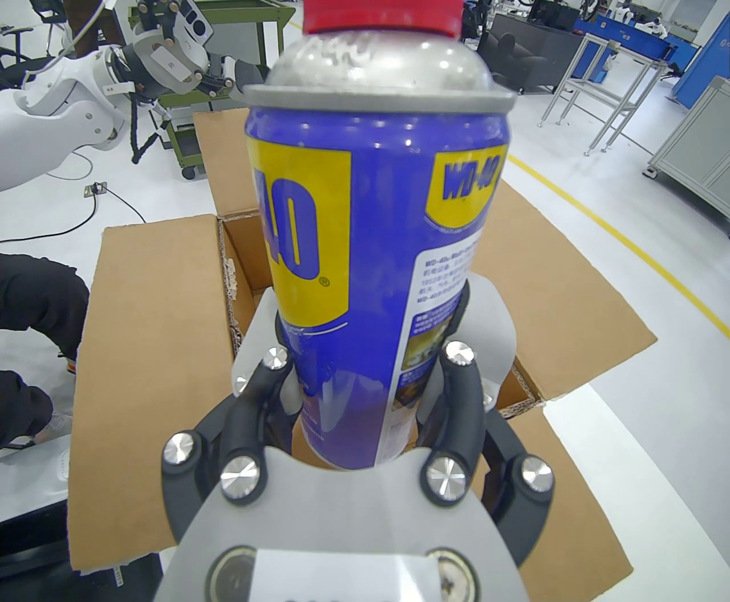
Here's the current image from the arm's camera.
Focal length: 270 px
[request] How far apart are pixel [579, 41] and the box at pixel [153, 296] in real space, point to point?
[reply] 197.5 inches.
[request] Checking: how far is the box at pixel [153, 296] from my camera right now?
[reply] 9.8 inches.
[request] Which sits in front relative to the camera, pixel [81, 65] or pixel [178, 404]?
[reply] Pixel [178, 404].
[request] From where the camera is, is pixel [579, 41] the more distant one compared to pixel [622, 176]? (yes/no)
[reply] Yes.
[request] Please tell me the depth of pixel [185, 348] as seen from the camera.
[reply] 8.9 inches.
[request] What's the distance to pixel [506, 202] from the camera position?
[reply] 12.6 inches.
